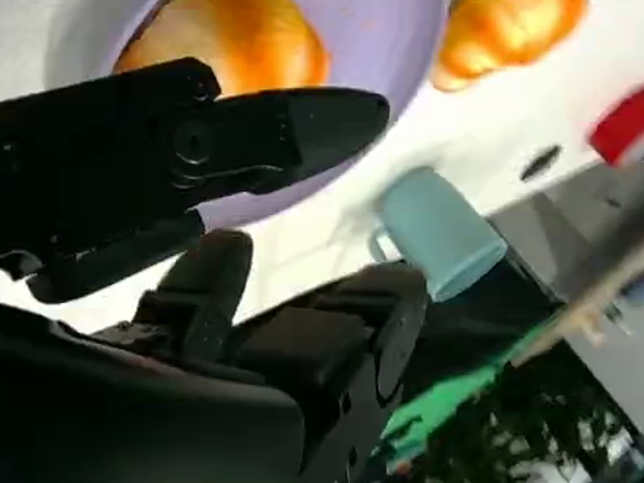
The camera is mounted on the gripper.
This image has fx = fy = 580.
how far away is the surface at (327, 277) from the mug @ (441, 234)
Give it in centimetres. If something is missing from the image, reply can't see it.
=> 15.5 centimeters
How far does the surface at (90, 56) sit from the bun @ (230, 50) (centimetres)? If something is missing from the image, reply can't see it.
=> 5.9 centimeters
